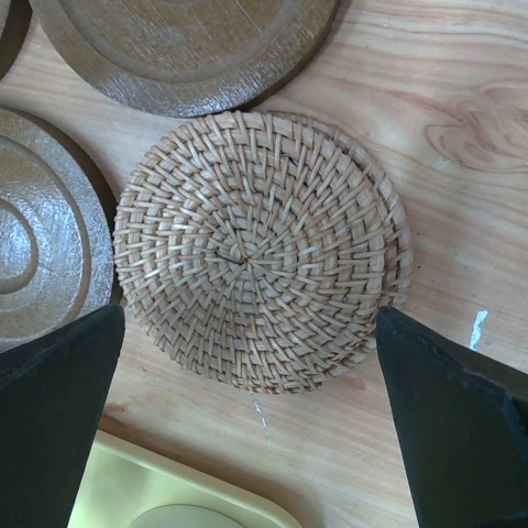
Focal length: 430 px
A scan reads the image's pixels row by row starting from the top. Which does it reach first, the glossy grooved brown disc seen at (187,57) or the woven rattan disc seen at (263,252)?
the glossy grooved brown disc
Would pulling the yellow tray seen at (129,481) to the left bring it closer to the centre of the photo?
no
